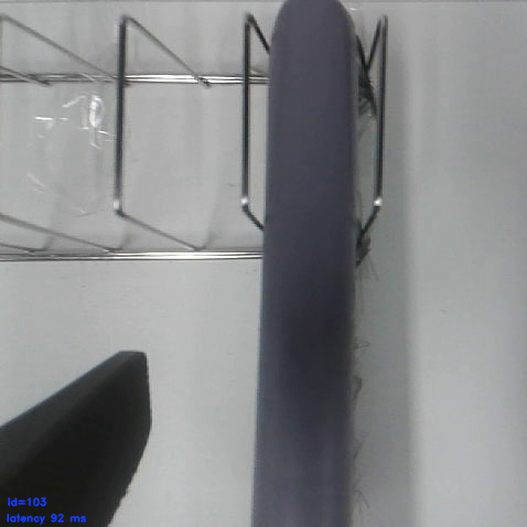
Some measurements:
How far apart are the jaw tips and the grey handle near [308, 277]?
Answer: Around 43 mm.
